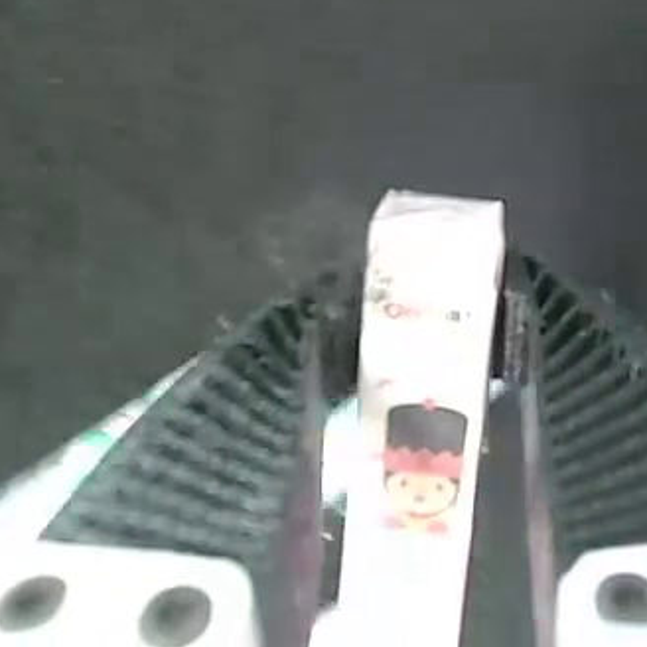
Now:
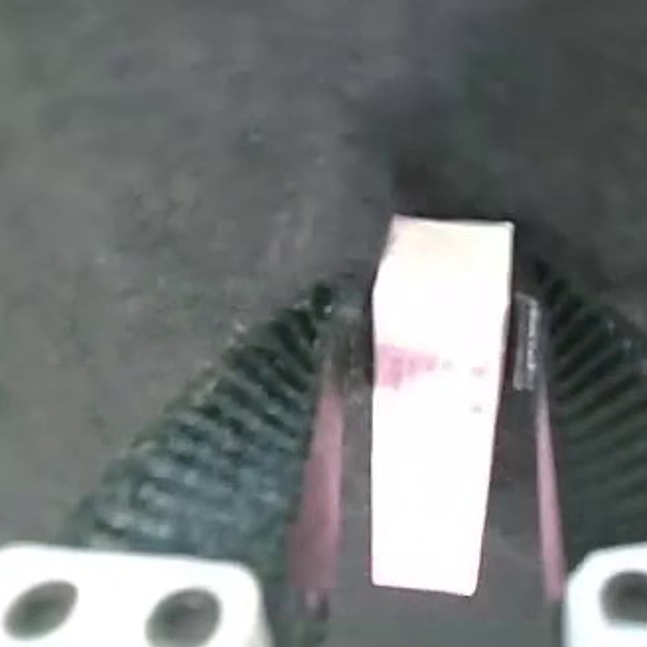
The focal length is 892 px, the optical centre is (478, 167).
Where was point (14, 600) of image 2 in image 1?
on the gripper
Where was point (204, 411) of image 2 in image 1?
on the gripper
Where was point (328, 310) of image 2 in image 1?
on the gripper
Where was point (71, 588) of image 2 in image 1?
on the gripper
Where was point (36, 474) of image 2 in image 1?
out of view
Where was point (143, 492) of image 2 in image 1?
on the gripper
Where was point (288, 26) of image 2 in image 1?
out of view
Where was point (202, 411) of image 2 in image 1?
on the gripper
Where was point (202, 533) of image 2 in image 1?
on the gripper
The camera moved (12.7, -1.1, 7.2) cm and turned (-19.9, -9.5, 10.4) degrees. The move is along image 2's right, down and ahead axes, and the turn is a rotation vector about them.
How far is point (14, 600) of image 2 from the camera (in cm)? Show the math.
Match in image 1: it moves with the camera, so can't triangulate
Depth by eye ~ 7.1 cm
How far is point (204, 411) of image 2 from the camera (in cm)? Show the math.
Match in image 1: it moves with the camera, so can't triangulate
Depth by eye ~ 9.6 cm
